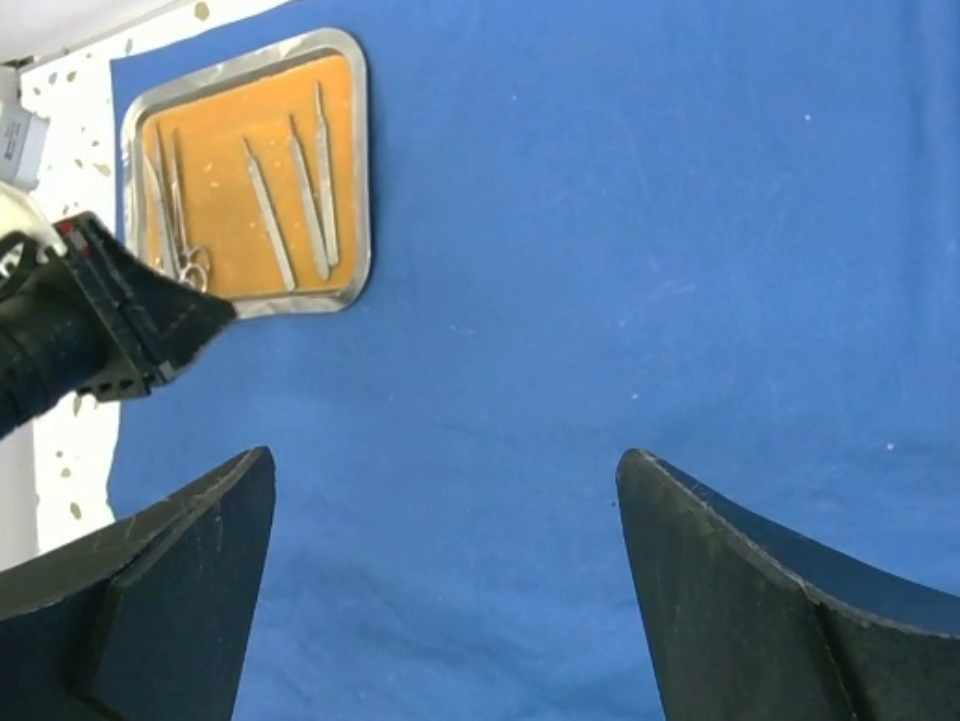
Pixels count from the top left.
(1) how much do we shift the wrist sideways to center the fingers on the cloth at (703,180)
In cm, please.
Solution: About 13 centimeters right, I think.
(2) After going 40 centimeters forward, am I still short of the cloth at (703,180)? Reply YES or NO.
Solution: NO.
